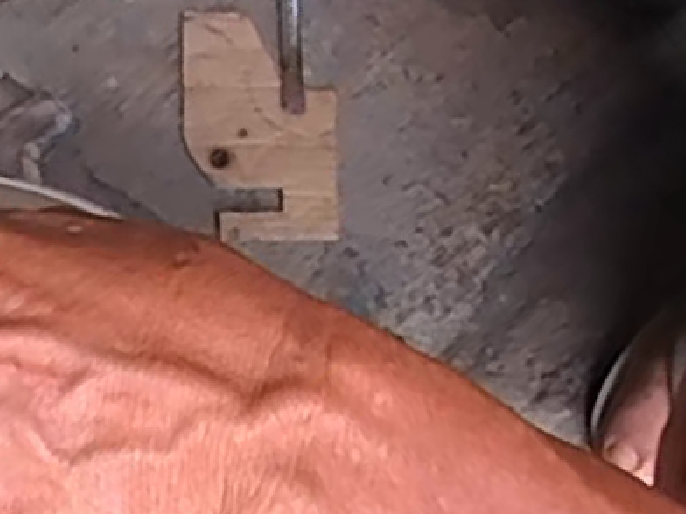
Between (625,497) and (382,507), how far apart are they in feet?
0.141

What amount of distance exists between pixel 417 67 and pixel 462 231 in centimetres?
11.0

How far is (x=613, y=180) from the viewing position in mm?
682

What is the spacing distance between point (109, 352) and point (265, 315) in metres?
0.032

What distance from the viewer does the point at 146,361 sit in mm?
201

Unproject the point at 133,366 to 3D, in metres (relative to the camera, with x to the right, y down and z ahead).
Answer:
(-0.040, 0.021, 0.200)

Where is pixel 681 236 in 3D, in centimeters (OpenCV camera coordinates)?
(19.5, -1.2, 66.2)

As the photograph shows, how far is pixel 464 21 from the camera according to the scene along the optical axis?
2.307 feet

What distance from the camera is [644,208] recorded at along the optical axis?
672 mm

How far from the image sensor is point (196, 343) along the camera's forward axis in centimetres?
20.6

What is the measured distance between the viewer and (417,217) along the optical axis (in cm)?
65.7

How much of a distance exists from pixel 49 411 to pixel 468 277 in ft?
1.559

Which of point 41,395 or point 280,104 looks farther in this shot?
point 280,104

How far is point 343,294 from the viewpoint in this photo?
2.085 feet

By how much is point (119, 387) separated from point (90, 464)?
0.050ft

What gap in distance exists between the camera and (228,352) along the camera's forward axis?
0.677 feet

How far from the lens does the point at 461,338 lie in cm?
64.2

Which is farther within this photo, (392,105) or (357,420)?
(392,105)

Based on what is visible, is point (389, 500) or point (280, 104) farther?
point (280, 104)

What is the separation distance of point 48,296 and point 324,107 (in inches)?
18.61

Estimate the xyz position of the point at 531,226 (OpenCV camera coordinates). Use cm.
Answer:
(11.1, -1.8, 67.0)
